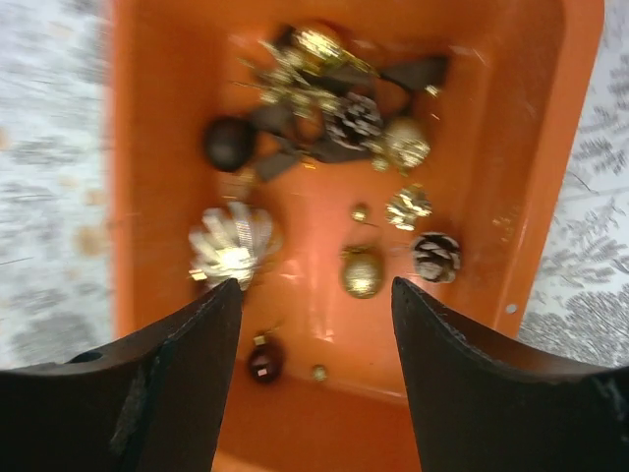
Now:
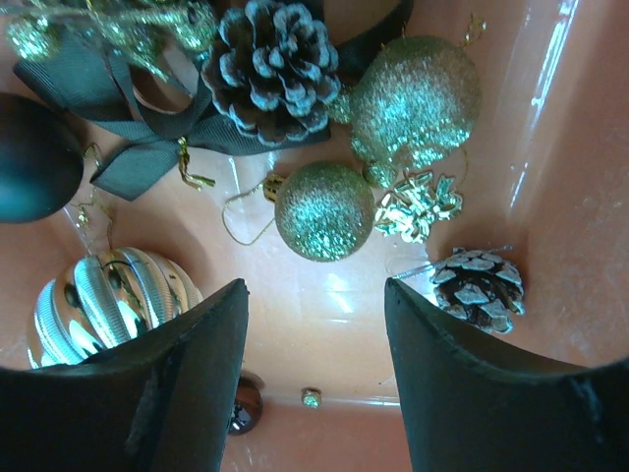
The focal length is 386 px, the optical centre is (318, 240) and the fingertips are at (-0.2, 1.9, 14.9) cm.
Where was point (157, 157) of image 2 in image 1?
[289, 159]
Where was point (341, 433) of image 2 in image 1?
[337, 405]
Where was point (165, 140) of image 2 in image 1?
[297, 149]
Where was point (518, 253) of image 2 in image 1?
[458, 239]
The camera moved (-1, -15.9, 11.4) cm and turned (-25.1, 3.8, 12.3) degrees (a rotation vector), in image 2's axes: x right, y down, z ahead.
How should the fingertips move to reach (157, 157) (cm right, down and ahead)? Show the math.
Match in image 1: (289, 159)
Lens distortion: small
Corrected for the turn = (289, 159) rotated by (25.1, -3.8, -12.3) degrees = (212, -37)
Parallax in y = -37 - 157 = -194 px
Pixels from centre = -37 - 240 = -277 px
Depth = (focal length * move down - pixels from centre * move ahead) / parallax = (386 * (-15.9) - (-277) * 11.4) / (-194) = (-6137.4 - (-3157.8)) / (-194) = -2979.6 / (-194) = 15.4 cm
Right of the camera = (x - centre x) * depth / focal length = (157 - 318) * 15.4 / 386 = -6.4 cm
Down from the camera = (y - centre y) * depth / focal length = (157 - 240) * 15.4 / 386 = -3.3 cm
From the fingertips = (right, down, depth) - fingertips = (-6.4, -3.3, 15.4) - (-0.2, 1.9, 14.9) = (-6.2, -5.2, 0.5) cm
Would closing now pinch that exact spot? no
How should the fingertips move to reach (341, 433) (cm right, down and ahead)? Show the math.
Match in image 1: (337, 405)
Lens distortion: small
Corrected for the turn = (337, 405) rotated by (25.1, -3.8, -12.3) degrees = (325, 223)
Parallax in y = 223 - 433 = -210 px
Pixels from centre = 223 - 240 = -17 px
Depth = (focal length * move down - pixels from centre * move ahead) / parallax = (386 * (-15.9) - (-17) * 11.4) / (-210) = (-6137.4 - (-193.8)) / (-210) = -5943.6 / (-210) = 28.3 cm
Right of the camera ≈ 1.7 cm
Down from the camera ≈ 14.3 cm
From the fingertips = (right, down, depth) - fingertips = (1.7, 14.3, 28.3) - (-0.2, 1.9, 14.9) = (1.9, 12.4, 13.4) cm
Would closing now pinch that exact spot? no
